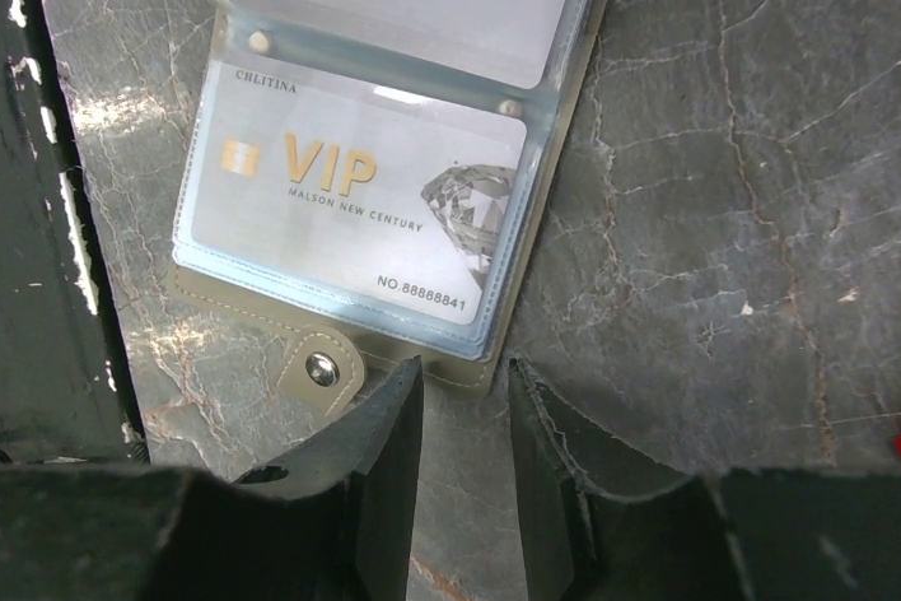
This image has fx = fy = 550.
How far forward, along the gripper's axis, is the pale credit card at pixel (348,196) from the tips of the jaws? (Unit: cm) Digits only.
3.4
Sideways distance, fingertips to the pale credit card at pixel (348,196)? (Unit: cm) Digits only. Count right as positive.
-3.1
